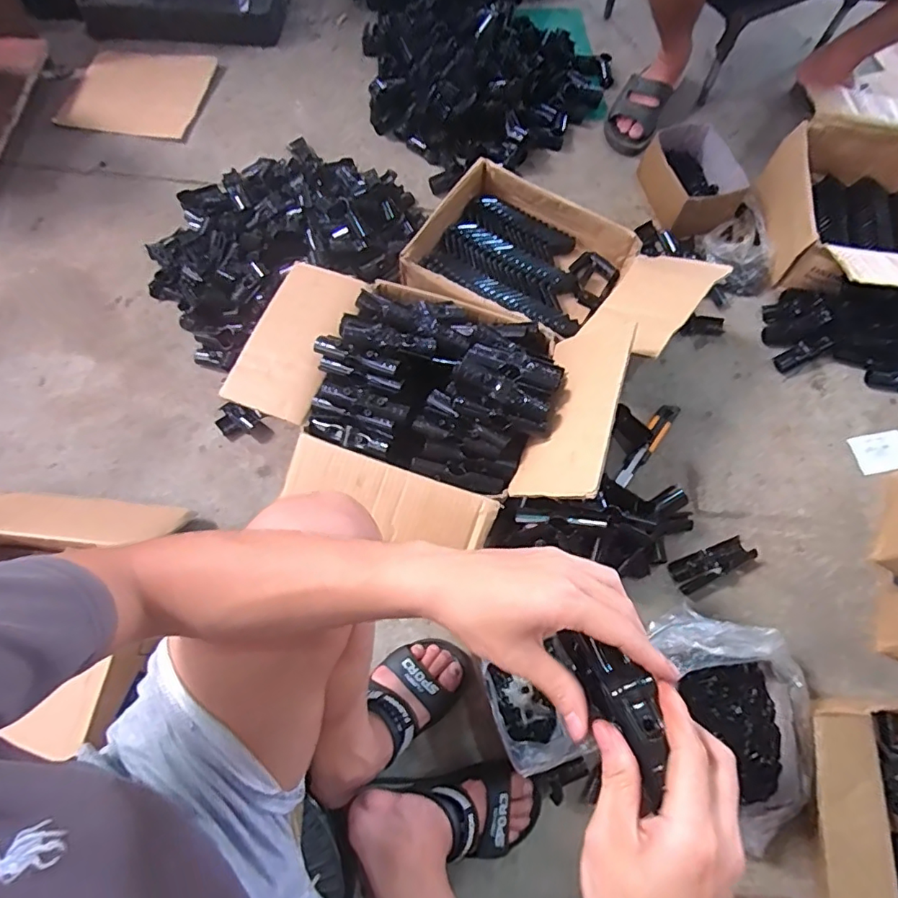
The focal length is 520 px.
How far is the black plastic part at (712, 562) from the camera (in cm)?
81.9
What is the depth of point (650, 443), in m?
0.89
